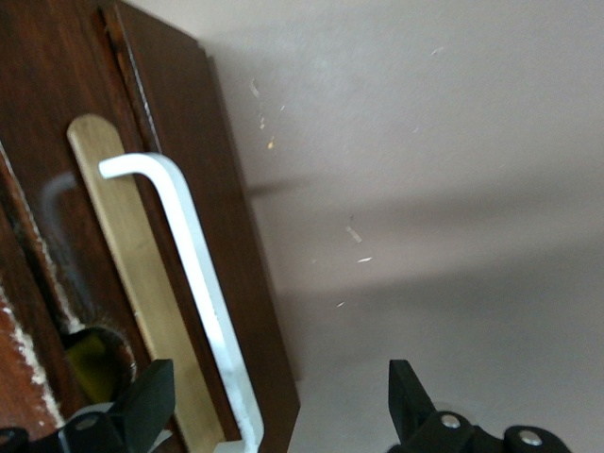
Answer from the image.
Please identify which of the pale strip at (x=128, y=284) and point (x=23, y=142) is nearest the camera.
point (x=23, y=142)
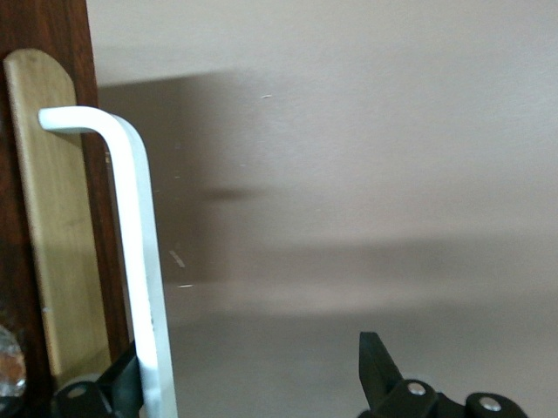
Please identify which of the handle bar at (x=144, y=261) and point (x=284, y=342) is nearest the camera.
the handle bar at (x=144, y=261)
